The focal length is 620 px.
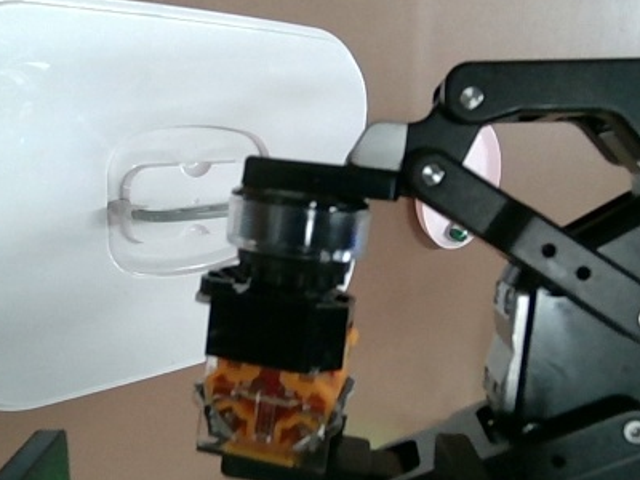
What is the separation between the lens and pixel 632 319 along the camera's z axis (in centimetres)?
15.4

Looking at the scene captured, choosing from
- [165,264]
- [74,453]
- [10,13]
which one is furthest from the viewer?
[74,453]

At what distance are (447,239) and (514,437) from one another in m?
0.723

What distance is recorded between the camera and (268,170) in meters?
0.155

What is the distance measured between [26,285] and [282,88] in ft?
0.700

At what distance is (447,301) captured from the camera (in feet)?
3.041

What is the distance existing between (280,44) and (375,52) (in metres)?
0.301

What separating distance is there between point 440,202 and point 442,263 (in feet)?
2.459

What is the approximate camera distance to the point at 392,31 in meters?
0.715

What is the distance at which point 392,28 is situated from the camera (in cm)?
71.4

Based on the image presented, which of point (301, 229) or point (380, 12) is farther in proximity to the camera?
point (380, 12)

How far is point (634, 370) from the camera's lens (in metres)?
0.158

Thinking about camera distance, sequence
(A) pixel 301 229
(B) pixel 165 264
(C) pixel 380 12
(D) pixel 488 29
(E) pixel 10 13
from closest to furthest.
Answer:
(A) pixel 301 229 < (E) pixel 10 13 < (B) pixel 165 264 < (C) pixel 380 12 < (D) pixel 488 29

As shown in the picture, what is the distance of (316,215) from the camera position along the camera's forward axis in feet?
0.485

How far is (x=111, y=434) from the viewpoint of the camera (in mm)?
573

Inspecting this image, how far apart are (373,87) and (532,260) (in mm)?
585

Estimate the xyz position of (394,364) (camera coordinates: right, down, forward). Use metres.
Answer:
(0.102, 0.172, 0.869)

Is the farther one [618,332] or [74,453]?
[74,453]

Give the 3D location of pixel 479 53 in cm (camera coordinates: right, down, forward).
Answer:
(21.4, -25.2, 84.2)

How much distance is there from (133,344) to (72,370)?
0.041 meters

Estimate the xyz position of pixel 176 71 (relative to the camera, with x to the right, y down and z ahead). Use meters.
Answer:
(-0.087, -0.103, 0.372)

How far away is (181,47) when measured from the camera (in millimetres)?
370

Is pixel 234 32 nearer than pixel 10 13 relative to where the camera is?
No
